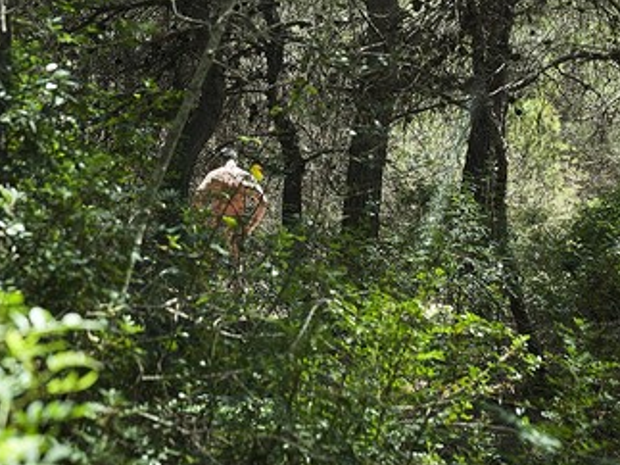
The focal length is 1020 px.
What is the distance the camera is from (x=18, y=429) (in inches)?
74.4

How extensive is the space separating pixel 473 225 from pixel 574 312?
3.46m

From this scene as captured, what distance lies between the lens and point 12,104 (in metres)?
3.13

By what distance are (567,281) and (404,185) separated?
3.02 metres

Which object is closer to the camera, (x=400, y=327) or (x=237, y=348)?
(x=237, y=348)

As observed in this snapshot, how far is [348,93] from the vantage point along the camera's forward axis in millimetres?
6603

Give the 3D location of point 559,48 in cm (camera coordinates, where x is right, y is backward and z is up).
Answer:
(211, -882, 156)

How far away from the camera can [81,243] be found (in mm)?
2874

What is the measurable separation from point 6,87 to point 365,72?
340cm

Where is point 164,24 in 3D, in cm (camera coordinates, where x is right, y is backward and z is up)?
(-129, -891, 184)

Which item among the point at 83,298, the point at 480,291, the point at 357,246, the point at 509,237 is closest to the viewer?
the point at 83,298

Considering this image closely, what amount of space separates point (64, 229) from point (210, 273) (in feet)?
2.37

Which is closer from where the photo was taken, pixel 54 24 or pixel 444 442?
pixel 54 24

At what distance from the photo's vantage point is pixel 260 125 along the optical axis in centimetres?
1033

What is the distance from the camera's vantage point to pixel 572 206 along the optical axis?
2003 centimetres

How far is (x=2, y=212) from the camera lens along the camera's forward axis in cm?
287

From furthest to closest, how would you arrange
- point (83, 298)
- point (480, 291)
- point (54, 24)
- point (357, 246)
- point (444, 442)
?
1. point (480, 291)
2. point (357, 246)
3. point (444, 442)
4. point (54, 24)
5. point (83, 298)

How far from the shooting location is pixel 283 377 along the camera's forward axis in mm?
3124

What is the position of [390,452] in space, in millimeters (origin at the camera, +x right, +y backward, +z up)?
(257, -3313, -706)

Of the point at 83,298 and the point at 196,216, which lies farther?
the point at 196,216

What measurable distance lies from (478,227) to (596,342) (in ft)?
6.22

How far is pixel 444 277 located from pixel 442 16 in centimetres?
222

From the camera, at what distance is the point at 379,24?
7768 mm
